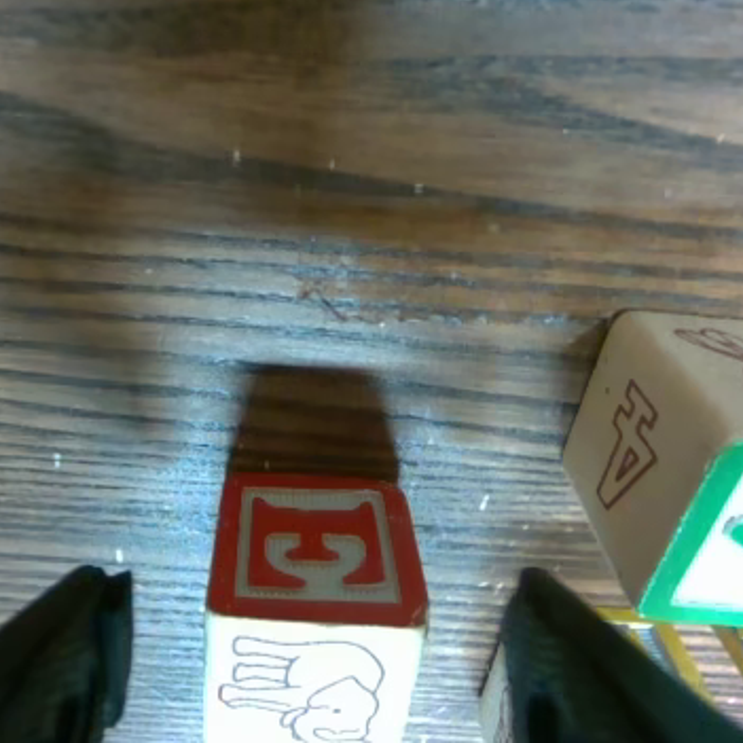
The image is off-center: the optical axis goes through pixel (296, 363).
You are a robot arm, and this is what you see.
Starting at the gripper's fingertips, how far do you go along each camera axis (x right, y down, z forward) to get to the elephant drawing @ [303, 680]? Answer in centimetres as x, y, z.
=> (0.2, 1.0, -0.1)
